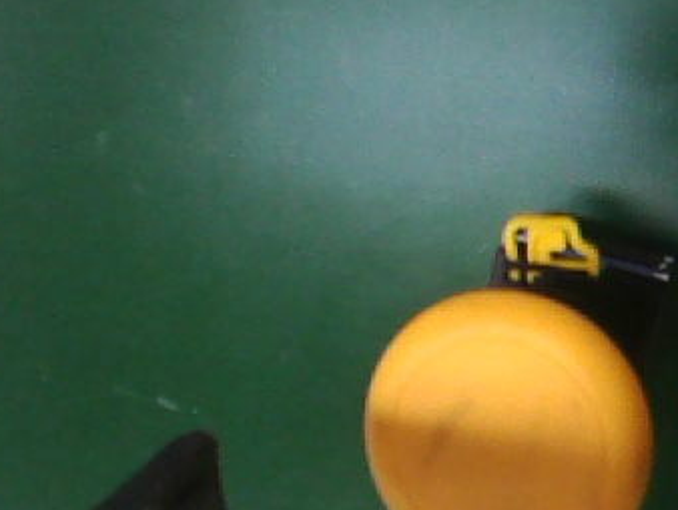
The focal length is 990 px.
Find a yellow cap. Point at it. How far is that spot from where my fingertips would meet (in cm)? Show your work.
Where the fingertips would meet: at (505, 501), depth: about 11.7 cm
Yellow cap: at (510, 444), depth: about 12.8 cm
Forward = object depth - fingertip depth = 12.8 - 11.7 = 1.1 cm
Right of the fingertips: about 0.1 cm
Down from the fingertips: about -0.4 cm
Straight-line distance = sqrt(forward^2 + right^2 + down^2) = sqrt(1.1^2 + 0.1^2 + (-0.4)^2) = 1.2 cm
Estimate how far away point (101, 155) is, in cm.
22.2
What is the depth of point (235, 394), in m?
0.22
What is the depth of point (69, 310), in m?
0.23
